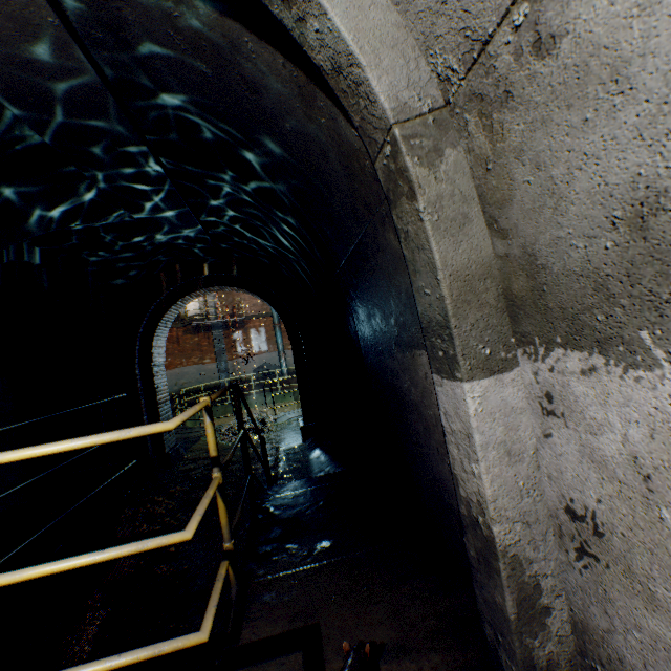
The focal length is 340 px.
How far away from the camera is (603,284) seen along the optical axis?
83cm

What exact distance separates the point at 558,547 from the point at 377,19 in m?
1.97

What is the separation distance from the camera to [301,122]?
2277mm

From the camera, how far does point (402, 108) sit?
1.18 m

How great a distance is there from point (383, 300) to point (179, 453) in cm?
771

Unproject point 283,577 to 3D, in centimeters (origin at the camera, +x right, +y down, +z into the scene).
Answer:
(-34, 159, 221)

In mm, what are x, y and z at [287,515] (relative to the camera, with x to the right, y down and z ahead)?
(-430, 1620, 3023)

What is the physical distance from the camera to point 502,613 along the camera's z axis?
1209mm

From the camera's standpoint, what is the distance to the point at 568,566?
1148mm

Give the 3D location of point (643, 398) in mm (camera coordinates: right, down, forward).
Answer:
(731, 151, 797)

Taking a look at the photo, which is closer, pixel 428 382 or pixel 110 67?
pixel 428 382

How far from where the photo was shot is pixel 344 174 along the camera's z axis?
2.29 meters

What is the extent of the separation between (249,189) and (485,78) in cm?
355

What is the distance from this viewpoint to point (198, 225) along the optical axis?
560 cm

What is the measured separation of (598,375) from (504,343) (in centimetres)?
32

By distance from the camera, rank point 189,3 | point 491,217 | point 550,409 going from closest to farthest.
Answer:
point 550,409
point 491,217
point 189,3

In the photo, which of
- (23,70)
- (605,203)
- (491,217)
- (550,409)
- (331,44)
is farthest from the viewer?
(23,70)

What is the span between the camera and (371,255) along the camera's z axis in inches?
99.0

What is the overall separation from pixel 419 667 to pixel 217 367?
21611 millimetres

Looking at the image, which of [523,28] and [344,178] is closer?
[523,28]

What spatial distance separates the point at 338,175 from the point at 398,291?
37.6 inches

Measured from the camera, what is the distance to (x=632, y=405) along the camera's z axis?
0.83 m
